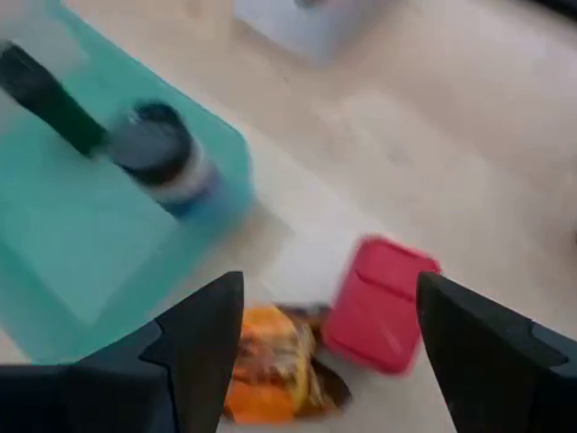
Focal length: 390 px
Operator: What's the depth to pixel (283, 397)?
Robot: About 247 mm
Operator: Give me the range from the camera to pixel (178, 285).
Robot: About 298 mm
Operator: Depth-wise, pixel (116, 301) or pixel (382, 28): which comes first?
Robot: Pixel (116, 301)
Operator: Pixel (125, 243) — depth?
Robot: About 314 mm
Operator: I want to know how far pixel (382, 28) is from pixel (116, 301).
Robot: About 329 mm
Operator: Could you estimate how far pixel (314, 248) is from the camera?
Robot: About 296 mm
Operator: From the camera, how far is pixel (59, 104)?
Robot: About 288 mm
